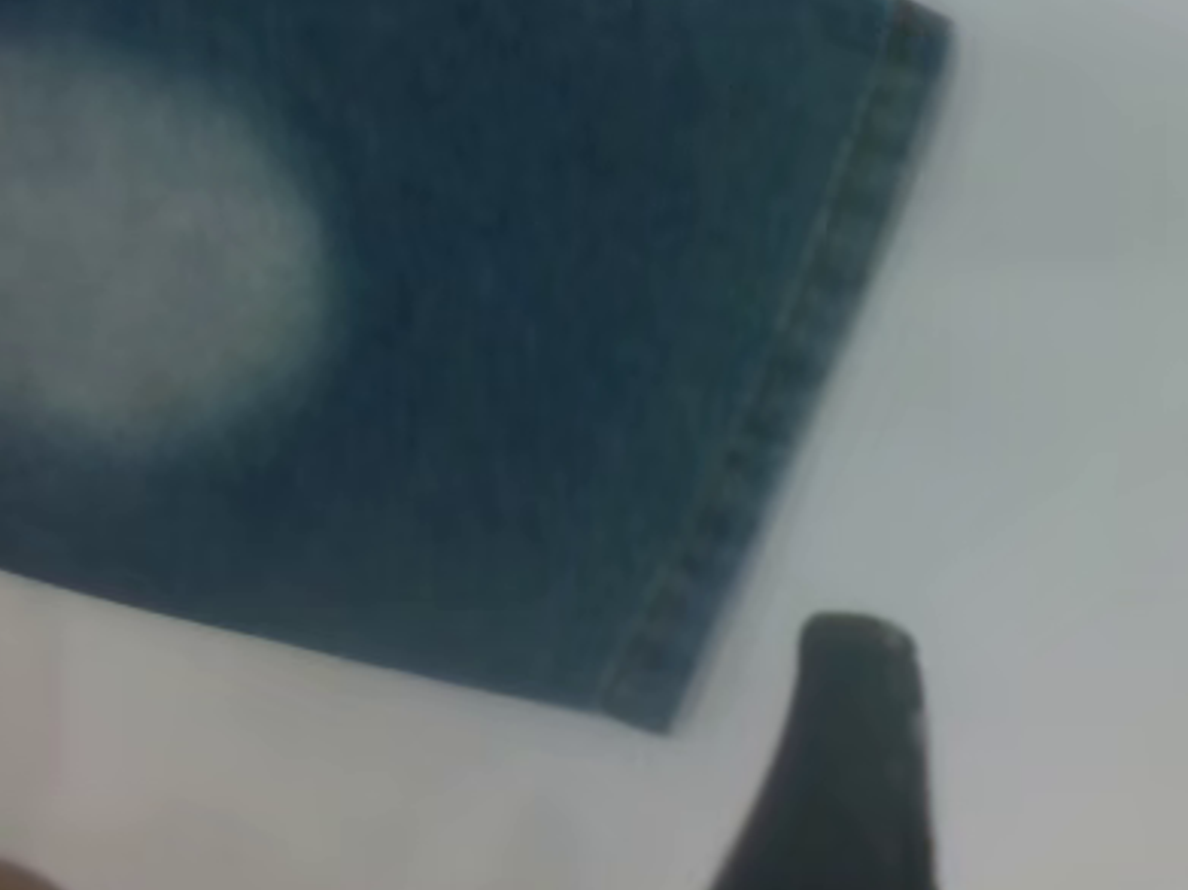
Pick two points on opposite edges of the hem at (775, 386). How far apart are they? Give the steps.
Real size ≈ 18.1 cm
Edge pixels: (629, 721), (938, 17)
Size in the image = √((938 - 629)² + (721 - 17)²) = 769 px
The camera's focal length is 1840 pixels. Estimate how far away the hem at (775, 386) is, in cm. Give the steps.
Depth = focal length · real size / size in the image = 1840 · 18.1 / 769 = 43.3 cm
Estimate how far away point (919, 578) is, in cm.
40.8
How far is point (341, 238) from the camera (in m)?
0.457
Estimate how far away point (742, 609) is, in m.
0.412
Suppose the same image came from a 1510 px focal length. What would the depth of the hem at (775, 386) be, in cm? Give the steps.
Depth = focal length · real size / size in the image = 1510 · 18.1 / 769 = 35.5 cm
